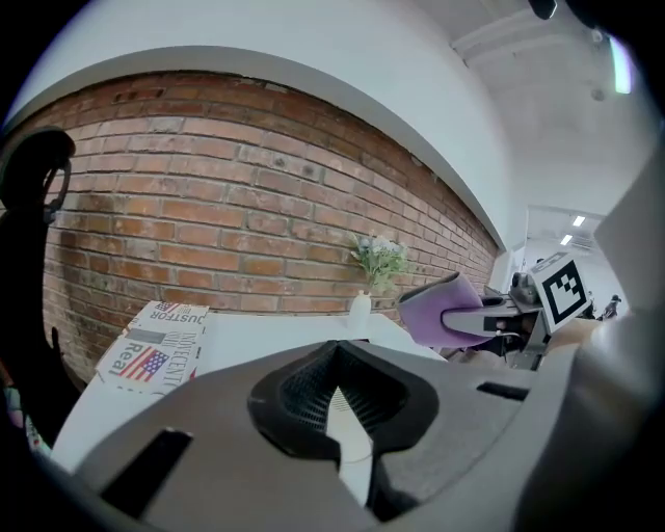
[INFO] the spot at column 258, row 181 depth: 37 centimetres.
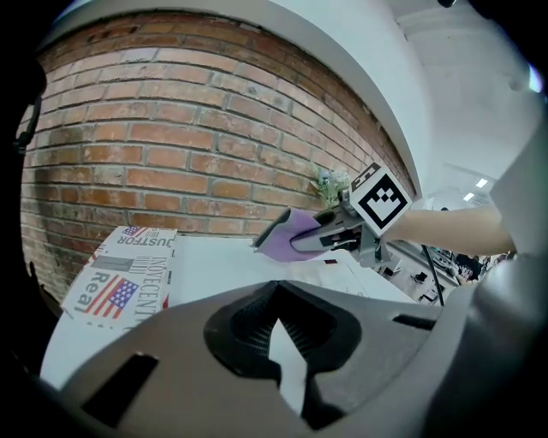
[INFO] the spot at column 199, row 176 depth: 31 centimetres.
